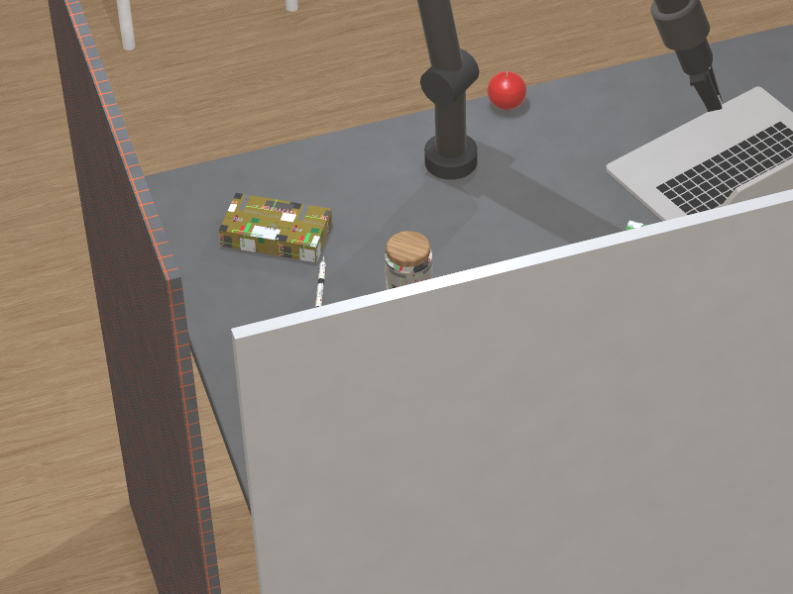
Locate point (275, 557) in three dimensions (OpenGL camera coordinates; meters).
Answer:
(-0.173, -0.373, -3.564)

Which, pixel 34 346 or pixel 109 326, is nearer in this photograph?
pixel 109 326

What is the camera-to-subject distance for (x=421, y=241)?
12.392 feet

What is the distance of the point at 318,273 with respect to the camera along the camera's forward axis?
3905 millimetres

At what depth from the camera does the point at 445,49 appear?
3.877 meters

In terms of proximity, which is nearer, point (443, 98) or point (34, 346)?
point (443, 98)

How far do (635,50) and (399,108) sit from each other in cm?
54.8

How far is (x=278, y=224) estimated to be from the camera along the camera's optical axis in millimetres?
3933

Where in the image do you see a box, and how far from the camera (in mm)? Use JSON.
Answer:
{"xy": [276, 227], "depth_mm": 3928}

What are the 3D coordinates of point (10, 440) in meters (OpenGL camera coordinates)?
(-0.735, -0.273, -4.757)

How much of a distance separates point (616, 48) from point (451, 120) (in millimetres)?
1609

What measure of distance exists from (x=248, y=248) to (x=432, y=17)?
1.537 feet

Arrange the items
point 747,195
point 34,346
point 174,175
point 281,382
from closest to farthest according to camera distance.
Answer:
point 281,382, point 747,195, point 174,175, point 34,346

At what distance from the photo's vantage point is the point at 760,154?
4.049 m

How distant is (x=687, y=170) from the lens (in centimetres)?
402.7

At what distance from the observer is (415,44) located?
553.6 cm

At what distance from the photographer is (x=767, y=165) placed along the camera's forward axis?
13.223ft

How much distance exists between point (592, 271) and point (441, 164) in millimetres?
721

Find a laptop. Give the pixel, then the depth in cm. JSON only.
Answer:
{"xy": [714, 158], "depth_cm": 404.5}
